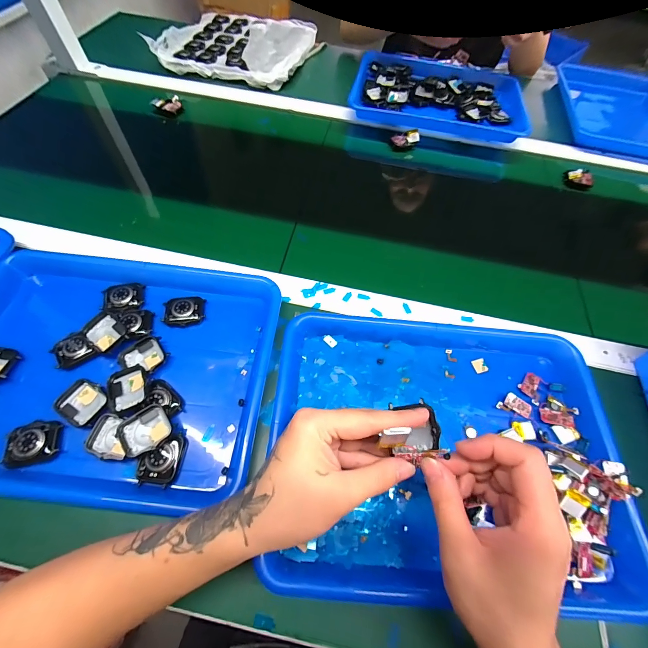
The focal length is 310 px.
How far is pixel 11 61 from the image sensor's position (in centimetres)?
94.0

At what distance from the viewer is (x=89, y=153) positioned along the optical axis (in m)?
0.712

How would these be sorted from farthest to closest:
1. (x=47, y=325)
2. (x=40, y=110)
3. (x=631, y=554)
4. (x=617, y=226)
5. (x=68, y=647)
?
1. (x=617, y=226)
2. (x=40, y=110)
3. (x=47, y=325)
4. (x=631, y=554)
5. (x=68, y=647)

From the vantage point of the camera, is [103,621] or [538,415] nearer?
[103,621]

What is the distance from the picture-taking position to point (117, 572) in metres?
0.198

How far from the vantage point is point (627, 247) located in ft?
3.496

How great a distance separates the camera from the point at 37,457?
283 mm

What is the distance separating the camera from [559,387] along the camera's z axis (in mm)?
346

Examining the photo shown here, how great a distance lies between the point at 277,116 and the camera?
1.981 feet

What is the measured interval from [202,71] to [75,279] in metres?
0.501

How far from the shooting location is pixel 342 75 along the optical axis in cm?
71.1

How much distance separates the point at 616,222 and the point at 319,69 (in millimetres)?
1118

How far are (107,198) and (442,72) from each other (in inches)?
32.69

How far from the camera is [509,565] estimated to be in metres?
0.175

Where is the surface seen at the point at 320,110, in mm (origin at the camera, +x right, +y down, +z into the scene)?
(-6, -405, 593)

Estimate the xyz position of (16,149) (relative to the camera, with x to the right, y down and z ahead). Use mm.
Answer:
(-577, -327, 584)

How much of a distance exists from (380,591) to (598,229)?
4.664ft

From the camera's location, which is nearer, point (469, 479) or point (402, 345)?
point (469, 479)

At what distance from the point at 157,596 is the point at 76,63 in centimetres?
87.1

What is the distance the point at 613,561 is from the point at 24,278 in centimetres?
67.3

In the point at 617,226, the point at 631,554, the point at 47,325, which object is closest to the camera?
the point at 631,554

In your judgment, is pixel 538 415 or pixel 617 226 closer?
pixel 538 415

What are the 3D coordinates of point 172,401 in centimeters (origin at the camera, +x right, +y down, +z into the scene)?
(-15.2, 7.8, 31.2)
